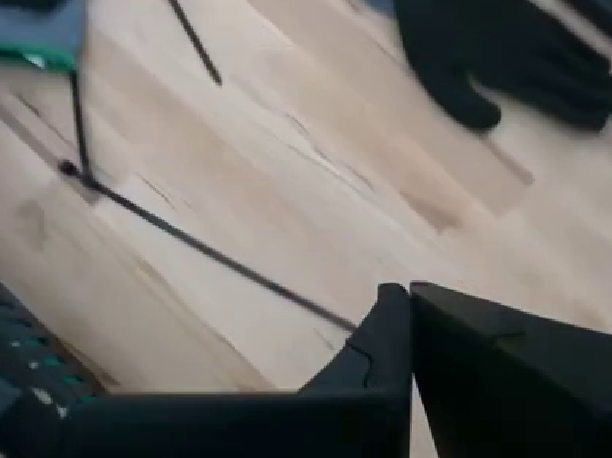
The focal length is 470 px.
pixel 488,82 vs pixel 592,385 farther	pixel 488,82
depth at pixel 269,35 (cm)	34.5
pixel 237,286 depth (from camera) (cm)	30.0
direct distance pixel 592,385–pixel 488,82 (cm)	32.2
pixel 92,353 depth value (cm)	29.1
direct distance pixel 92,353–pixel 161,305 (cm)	4.5
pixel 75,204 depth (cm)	31.3
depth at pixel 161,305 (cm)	29.8
